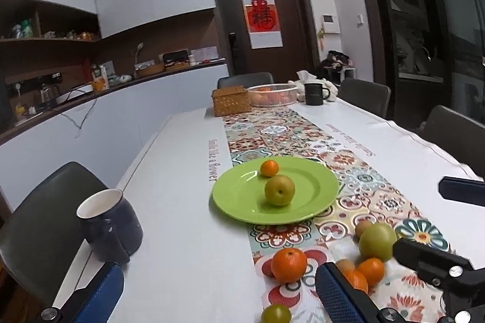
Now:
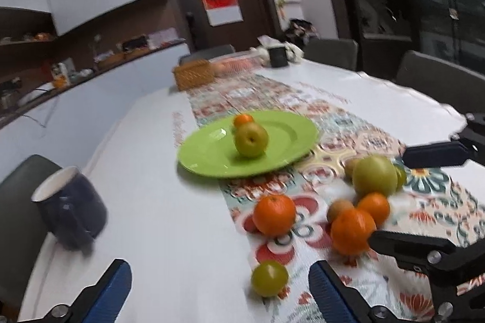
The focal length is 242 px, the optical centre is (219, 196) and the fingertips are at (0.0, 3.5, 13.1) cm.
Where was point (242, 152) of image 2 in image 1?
[270, 201]
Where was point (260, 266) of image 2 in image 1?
[270, 306]
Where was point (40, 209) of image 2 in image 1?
[84, 225]
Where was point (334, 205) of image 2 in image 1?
[339, 263]
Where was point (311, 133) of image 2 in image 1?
[333, 189]
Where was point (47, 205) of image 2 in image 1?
[92, 224]
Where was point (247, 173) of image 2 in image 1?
[272, 222]
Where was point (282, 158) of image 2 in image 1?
[303, 212]
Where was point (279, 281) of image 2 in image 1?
[284, 320]
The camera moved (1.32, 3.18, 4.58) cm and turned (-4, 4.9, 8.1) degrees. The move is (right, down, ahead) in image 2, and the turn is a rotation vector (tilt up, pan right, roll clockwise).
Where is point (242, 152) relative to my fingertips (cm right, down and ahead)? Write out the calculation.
Match in image 1: (270, 201)
Lens distortion: small
With the camera's turn undone = (270, 201) rotated by (4, -4.9, -8.1) degrees = (248, 178)
Shift in y = 178 - 152 = 26 px
Pixels from centre = 178 - 196 = -18 px
Depth = (focal length × move down - pixels from centre × move ahead) / shift = (242 × 3.18 - (-18) × 4.58) / 26 = (769.56 - (-82.44)) / 26 = 852 / 26 = 32.8 cm
Right of the camera ≈ 3.3 cm
Down from the camera ≈ -6.2 cm
Offset = (right, down, depth) - fingertips = (3.3, -6.2, 32.8) - (0.0, 3.5, 13.1) = (3.3, -9.7, 19.7) cm
If I closed now, would that point be between the fingertips? no
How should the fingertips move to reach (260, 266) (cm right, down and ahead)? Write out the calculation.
Match in image 1: (270, 306)
Lens distortion: too large to triangulate
Estimated depth ≈ 17.4 cm
Right of the camera ≈ 3.1 cm
Down from the camera ≈ 5.2 cm
Offset = (right, down, depth) - fingertips = (3.1, 5.2, 17.4) - (0.0, 3.5, 13.1) = (3.1, 1.7, 4.3) cm
If I closed now, would that point be between the fingertips? no
